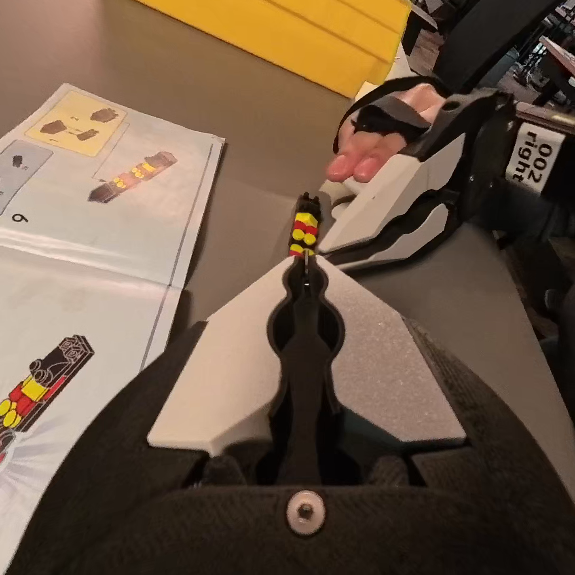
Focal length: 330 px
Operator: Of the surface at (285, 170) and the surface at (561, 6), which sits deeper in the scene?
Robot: surface at (561, 6)
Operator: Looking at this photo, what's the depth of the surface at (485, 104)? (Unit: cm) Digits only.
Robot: 17.0
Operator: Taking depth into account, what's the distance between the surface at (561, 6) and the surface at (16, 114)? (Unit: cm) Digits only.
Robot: 544.2
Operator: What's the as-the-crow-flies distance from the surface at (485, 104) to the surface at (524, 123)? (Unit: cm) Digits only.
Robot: 5.3
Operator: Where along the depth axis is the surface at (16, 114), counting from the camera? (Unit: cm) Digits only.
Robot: 20.0
